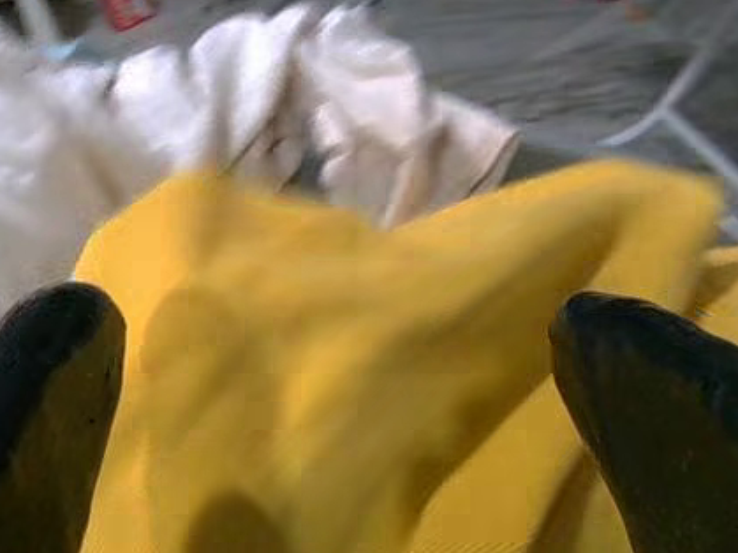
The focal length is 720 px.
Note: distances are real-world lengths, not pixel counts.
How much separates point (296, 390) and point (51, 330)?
64mm

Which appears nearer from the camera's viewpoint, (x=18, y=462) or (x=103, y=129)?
(x=18, y=462)

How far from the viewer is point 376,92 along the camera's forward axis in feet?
1.16

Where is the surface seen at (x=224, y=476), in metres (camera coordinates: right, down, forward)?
(-0.025, 0.035, 0.123)

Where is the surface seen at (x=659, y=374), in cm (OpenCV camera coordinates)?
(3.1, 1.1, 8.1)

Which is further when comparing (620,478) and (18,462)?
(620,478)

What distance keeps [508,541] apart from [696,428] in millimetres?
66

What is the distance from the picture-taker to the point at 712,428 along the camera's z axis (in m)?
0.07

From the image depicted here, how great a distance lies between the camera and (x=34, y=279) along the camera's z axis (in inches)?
10.04

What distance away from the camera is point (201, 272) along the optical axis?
14.3 cm

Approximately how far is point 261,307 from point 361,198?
0.751 ft

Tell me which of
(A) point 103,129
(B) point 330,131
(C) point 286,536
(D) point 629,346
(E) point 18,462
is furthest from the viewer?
(B) point 330,131

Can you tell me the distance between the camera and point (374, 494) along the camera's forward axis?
13.3cm

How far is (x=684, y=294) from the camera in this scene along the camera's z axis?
179mm

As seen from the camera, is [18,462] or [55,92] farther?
[55,92]

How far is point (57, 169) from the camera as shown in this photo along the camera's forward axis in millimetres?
265

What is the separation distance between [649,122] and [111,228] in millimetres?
1139

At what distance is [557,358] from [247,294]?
2.50 inches

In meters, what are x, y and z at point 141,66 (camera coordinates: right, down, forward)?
(-0.109, -0.101, 0.337)

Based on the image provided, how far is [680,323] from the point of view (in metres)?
0.09

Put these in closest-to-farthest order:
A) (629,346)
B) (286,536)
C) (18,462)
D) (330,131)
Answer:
(18,462) → (629,346) → (286,536) → (330,131)

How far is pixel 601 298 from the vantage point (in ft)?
0.33

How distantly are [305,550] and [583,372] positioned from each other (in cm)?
5.9
